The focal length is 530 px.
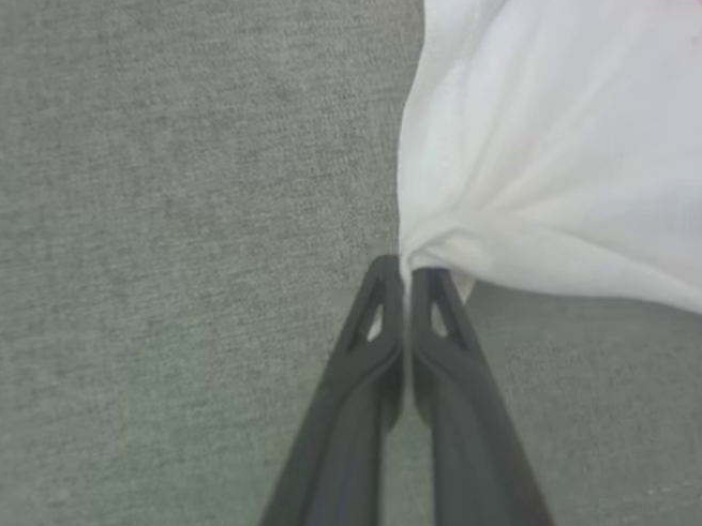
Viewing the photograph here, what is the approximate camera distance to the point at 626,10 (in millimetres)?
124

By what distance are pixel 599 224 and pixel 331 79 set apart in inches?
3.10

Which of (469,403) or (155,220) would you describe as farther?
(155,220)

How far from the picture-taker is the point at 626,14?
0.124 meters

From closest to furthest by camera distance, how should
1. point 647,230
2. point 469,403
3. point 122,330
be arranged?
point 469,403 → point 647,230 → point 122,330

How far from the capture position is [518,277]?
117 mm

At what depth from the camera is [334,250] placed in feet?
0.435

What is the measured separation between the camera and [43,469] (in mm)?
136

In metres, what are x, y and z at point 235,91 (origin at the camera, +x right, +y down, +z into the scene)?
(-0.031, -0.046, 0.142)

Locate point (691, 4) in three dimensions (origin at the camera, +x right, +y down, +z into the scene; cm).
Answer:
(9.0, -6.9, 12.2)

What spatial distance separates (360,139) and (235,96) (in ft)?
0.116

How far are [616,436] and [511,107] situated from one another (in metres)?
0.085

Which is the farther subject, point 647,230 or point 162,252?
point 162,252

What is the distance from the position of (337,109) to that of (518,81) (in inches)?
1.86

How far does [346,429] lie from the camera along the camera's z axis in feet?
0.225

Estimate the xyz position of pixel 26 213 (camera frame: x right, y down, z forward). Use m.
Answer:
(-0.082, -0.013, 0.144)

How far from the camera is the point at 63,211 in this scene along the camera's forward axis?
0.143m

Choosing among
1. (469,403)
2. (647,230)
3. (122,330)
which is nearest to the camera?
(469,403)

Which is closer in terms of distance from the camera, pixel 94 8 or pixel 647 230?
pixel 647 230

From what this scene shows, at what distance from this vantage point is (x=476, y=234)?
4.59 inches

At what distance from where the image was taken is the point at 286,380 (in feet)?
0.430

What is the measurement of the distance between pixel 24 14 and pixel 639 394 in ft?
0.645
